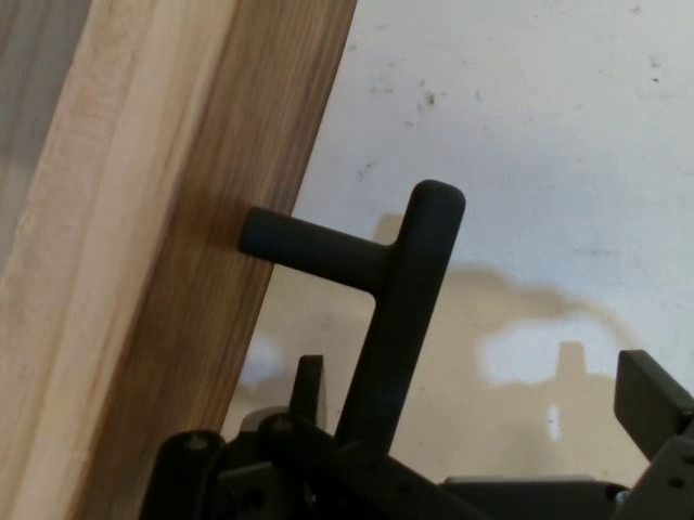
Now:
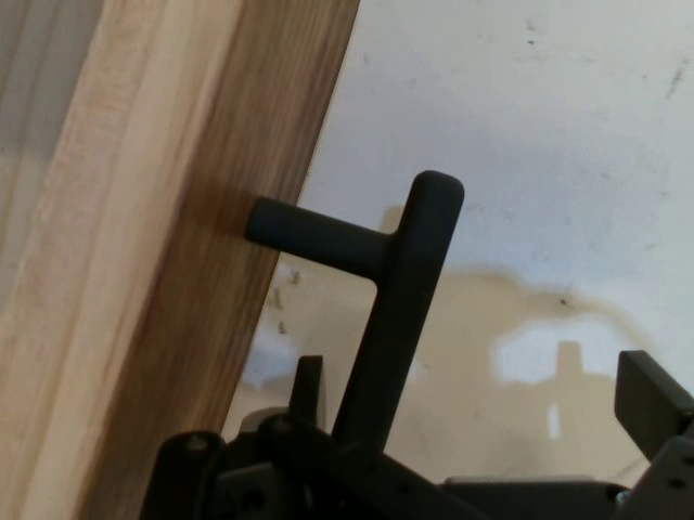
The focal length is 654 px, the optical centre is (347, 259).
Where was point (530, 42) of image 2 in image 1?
[655, 79]
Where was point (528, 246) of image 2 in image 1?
[659, 293]
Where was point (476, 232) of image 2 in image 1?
[602, 278]
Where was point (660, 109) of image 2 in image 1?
out of view
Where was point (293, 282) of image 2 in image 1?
hidden
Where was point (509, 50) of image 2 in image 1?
[632, 87]
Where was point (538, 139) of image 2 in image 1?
[666, 180]
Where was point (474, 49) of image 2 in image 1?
[595, 85]
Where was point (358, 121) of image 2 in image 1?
[472, 161]
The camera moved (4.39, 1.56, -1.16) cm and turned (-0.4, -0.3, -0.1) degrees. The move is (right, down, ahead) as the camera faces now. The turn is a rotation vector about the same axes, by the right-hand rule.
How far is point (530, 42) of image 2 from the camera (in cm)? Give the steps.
In image 1: (655, 79)
Lens distortion: small
Corrected for the turn = (655, 79) rotated by (0.4, 0.3, 0.1) degrees = (660, 74)
Parallax in x = 660 - 530 = 130 px
Pixels from centre = 660 - 347 = 313 px
Depth = (focal length * move right - pixels from centre * move ahead) / parallax = (654 * 4.39 - 313 * (-1.16)) / 130 = (2871.06 - (-363.08)) / 130 = 3234.14 / 130 = 24.9 cm
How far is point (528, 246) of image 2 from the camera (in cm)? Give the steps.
In image 1: (659, 293)
Lens distortion: small
Corrected for the turn = (659, 293) rotated by (0.4, 0.3, 0.1) degrees = (663, 289)
Parallax in x = 663 - 528 = 135 px
Pixels from centre = 663 - 347 = 316 px
Depth = (focal length * move right - pixels from centre * move ahead) / parallax = (654 * 4.39 - 316 * (-1.16)) / 135 = (2871.06 - (-366.56)) / 135 = 3237.62 / 135 = 24.0 cm
